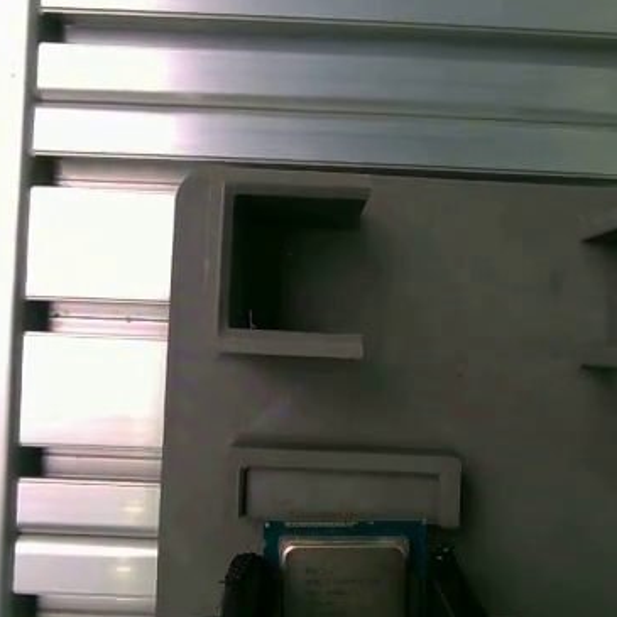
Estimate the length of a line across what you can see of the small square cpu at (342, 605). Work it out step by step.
Real span ≈ 3.0 cm
Endpoints: (281, 605), (418, 605)
Span in pixels = 418 − 281 = 137 px
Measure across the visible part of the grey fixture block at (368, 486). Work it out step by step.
Real span ≈ 5.6 cm
Endpoints: (232, 480), (459, 490)
Span in pixels = √((459 − 232)² + (490 − 480)²) = 227 px
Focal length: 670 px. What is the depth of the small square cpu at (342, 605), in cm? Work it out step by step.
Depth = focal length × real span / span in pixels = 670 × 3.0 / 137 = 14.7 cm
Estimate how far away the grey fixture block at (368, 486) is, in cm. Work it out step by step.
Depth = focal length × real span / span in pixels = 670 × 5.6 / 227 = 16.5 cm
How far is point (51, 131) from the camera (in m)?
0.184
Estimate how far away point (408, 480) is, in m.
0.166
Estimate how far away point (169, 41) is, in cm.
18.7
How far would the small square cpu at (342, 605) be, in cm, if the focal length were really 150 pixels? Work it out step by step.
Depth = focal length × real span / span in pixels = 150 × 3.0 / 137 = 3.3 cm
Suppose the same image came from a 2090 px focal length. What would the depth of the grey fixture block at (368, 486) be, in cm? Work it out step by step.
Depth = focal length × real span / span in pixels = 2090 × 5.6 / 227 = 51.6 cm
